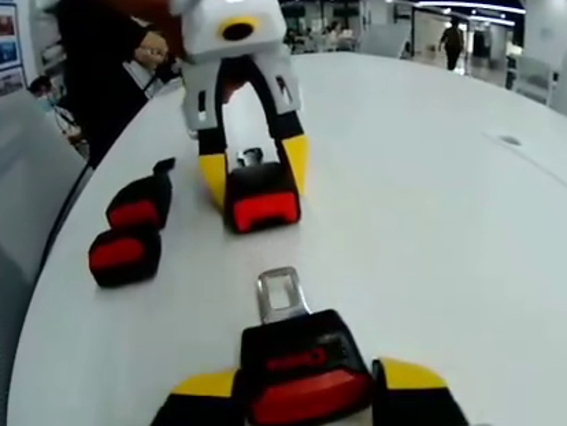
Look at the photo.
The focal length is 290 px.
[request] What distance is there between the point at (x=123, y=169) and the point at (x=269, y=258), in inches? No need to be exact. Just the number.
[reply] 12
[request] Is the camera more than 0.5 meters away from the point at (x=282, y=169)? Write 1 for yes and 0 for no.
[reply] 0
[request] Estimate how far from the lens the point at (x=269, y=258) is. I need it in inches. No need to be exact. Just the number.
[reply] 7
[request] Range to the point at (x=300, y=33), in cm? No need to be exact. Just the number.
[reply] 537
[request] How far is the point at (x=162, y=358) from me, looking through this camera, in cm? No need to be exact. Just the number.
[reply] 13
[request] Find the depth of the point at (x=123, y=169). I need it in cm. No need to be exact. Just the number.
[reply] 36
